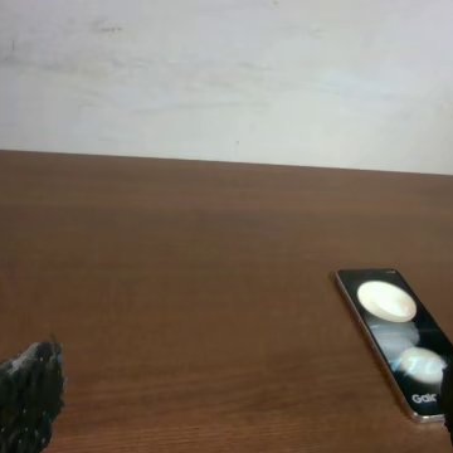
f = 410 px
**Question:** Estimate the left/right move needed to align the gripper with the phone. Report lengths in centimeters. Digits only. Count right as positive.
**Answer:** 12.8

**Question:** Robot, how far forward along the tool axis is the phone from your fingertips in centimeters? Digits only.
**Answer:** 19.4

